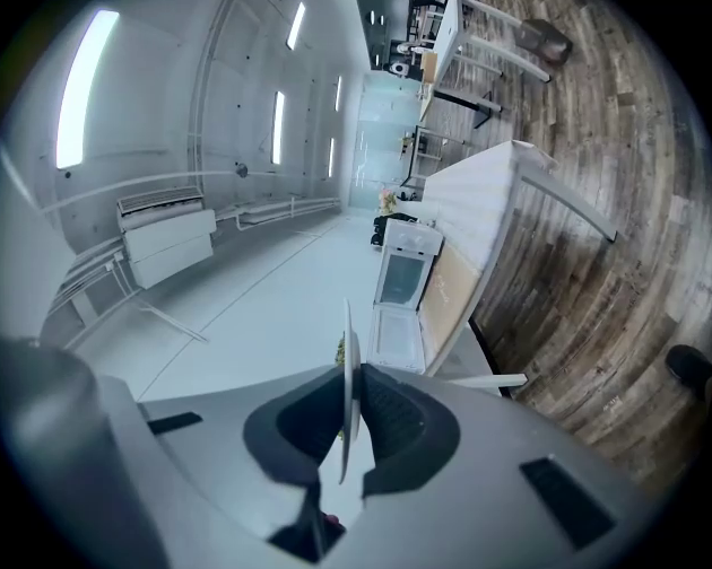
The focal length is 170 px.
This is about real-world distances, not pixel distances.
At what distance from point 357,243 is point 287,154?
10.122ft

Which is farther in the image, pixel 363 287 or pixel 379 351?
pixel 363 287

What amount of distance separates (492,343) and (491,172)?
4.110 feet

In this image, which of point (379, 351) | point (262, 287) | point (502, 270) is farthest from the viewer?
point (262, 287)

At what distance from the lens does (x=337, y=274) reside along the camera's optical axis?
6.108 ft

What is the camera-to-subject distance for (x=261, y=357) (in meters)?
0.869

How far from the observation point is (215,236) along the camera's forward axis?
1.589m

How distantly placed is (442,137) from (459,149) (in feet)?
1.250

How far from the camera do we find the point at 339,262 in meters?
2.158

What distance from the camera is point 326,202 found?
4549mm

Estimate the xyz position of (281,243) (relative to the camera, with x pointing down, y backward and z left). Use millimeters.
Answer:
(-666, -2584, 1194)

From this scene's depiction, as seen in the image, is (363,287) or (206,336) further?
(363,287)

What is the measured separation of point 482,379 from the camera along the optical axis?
0.695m

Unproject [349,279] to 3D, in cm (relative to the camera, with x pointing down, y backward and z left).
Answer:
(-5.4, -181.2, 6.7)

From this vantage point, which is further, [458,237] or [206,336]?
[206,336]

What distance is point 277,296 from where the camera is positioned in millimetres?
1388

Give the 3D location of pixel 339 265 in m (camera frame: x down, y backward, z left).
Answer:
(-0.228, -2.064, 0.200)

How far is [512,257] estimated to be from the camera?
3.286 feet

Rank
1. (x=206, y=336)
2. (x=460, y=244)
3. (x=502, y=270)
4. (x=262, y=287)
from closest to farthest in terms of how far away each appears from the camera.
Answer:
(x=460, y=244)
(x=206, y=336)
(x=502, y=270)
(x=262, y=287)

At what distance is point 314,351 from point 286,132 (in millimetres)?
4782

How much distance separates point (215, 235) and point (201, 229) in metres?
0.241

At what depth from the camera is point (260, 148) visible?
258.0cm

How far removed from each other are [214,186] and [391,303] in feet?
9.923
